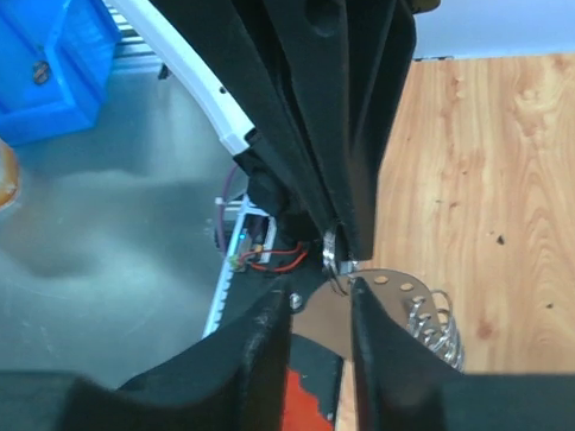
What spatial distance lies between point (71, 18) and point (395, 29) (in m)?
0.634

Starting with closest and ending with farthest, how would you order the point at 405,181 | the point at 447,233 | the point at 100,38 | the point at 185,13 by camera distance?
the point at 185,13 < the point at 447,233 < the point at 405,181 < the point at 100,38

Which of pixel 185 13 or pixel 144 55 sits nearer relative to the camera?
pixel 185 13

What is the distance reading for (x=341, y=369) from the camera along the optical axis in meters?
0.426

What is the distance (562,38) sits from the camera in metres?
0.600

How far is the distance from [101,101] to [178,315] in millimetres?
367

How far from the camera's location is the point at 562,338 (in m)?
0.386

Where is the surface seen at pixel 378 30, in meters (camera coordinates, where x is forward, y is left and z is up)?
(0.144, -0.026, 0.053)

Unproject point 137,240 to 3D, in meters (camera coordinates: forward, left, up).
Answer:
(0.569, 0.159, -0.027)

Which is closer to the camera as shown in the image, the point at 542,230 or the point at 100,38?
the point at 542,230

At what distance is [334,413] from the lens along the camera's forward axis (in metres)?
0.406

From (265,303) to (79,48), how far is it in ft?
2.199

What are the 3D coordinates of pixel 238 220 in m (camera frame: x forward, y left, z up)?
(0.545, 0.050, -0.005)

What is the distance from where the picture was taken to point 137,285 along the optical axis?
0.533m

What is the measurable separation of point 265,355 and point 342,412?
335 mm

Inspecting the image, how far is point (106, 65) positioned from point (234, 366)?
0.749 meters

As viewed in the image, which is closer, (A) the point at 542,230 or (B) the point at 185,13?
(B) the point at 185,13

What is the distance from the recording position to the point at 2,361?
525mm

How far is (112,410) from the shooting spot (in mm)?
43

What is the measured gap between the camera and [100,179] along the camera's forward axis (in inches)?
25.21

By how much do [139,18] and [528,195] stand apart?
0.367 meters

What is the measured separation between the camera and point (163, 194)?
598 mm

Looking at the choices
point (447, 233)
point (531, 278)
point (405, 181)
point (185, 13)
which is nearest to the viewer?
point (185, 13)
